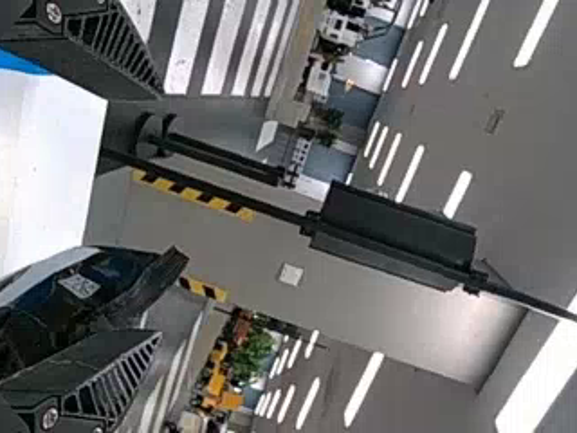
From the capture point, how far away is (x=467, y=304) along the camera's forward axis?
2393 mm

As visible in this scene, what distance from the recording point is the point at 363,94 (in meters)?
10.87

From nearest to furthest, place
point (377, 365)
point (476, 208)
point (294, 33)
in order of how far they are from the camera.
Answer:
1. point (476, 208)
2. point (377, 365)
3. point (294, 33)

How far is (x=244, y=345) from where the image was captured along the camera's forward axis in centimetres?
999.4

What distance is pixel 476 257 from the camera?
327.0 cm

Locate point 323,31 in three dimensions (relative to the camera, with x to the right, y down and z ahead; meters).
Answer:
(0.733, -3.816, 7.970)

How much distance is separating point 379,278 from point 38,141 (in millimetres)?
2185

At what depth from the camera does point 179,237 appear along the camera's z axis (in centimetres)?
249.6

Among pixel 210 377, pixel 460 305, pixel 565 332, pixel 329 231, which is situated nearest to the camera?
pixel 329 231

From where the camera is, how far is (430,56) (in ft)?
25.51

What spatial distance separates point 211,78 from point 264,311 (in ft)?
6.27

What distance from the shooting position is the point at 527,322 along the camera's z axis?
2352 millimetres

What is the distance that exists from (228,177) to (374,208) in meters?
1.19

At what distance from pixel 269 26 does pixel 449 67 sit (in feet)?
10.95

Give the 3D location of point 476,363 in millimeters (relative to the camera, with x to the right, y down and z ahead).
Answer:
(1236, 965, 2490)

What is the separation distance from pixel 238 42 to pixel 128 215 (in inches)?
76.79

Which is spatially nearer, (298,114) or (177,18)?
(177,18)

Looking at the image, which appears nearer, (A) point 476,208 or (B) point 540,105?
(B) point 540,105

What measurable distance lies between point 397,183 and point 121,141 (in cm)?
542.7

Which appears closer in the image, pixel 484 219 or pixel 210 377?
pixel 484 219

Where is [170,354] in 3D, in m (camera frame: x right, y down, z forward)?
(-1.695, 1.995, 5.718)

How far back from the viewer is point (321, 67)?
8.35 m

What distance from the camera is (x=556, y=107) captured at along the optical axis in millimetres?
2821
